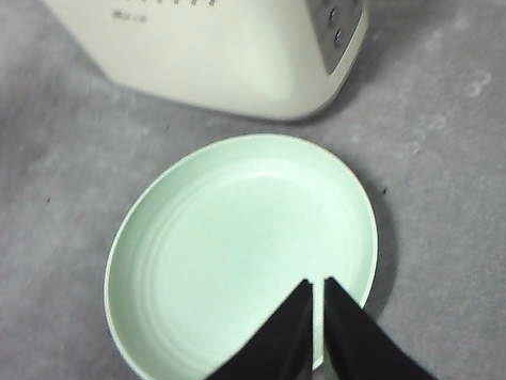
How should the TCP move, along its own three axes, to reach the toaster? (Unit: centimeters) Format: JSON Use signs: + is right and up and forward.
Answer:
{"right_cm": -5.3, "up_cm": 5.5, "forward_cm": 22.4}
Is the plate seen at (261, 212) located on the left relative to the gripper in this image? Format: JSON
Answer:
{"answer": true}
Forward distance along the gripper's pointing direction, fingertips to the plate? (Unit: centimeters) Format: JSON
Answer:
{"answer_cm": 23.9}
